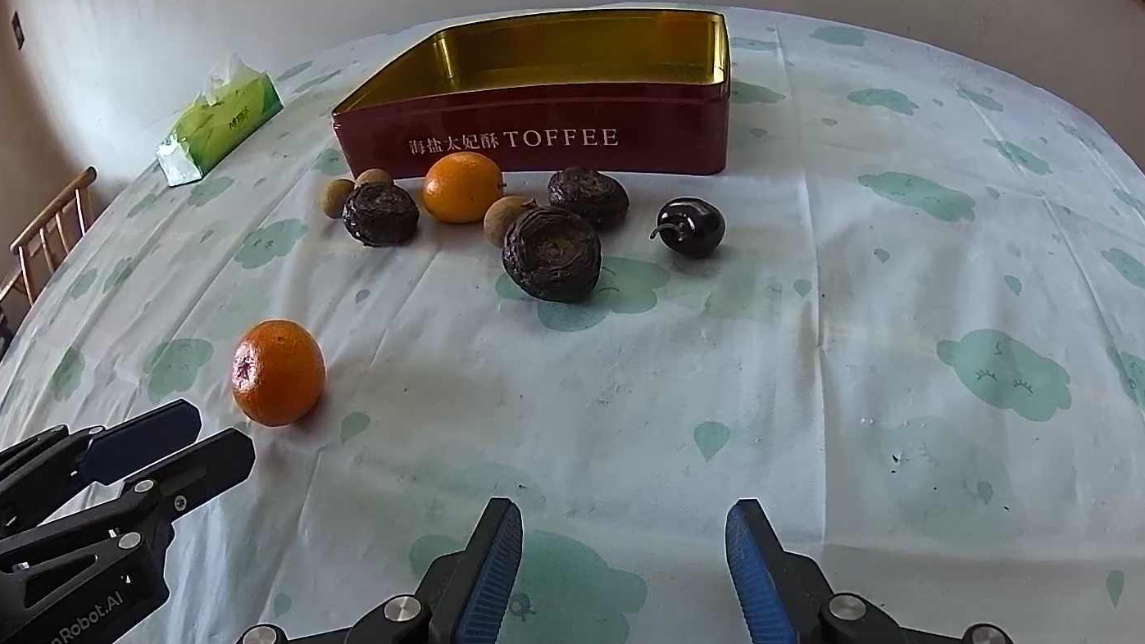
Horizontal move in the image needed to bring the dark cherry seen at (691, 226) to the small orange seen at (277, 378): left.
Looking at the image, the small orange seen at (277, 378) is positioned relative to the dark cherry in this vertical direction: down.
